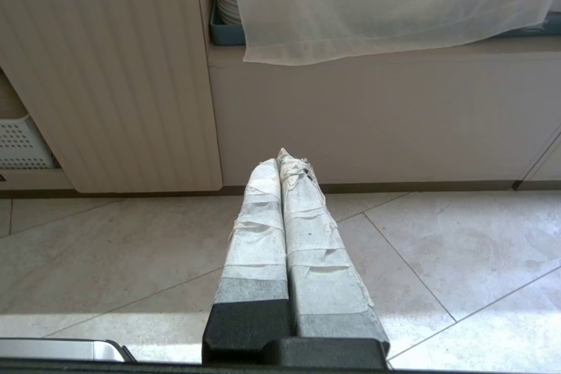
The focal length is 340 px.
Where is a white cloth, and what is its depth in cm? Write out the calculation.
Position in the image: (305, 30)
Edge pixels: (244, 30), (508, 30)
Apparent size = 508 - 244 = 264 px
Real size ≈ 51.7 cm
Distance from the camera = focal length * real size / apparent size = 340 * 51.7 / 264 = 66.6 cm
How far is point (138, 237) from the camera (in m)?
0.878
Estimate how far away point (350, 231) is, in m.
0.866
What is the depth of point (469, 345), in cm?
67.9
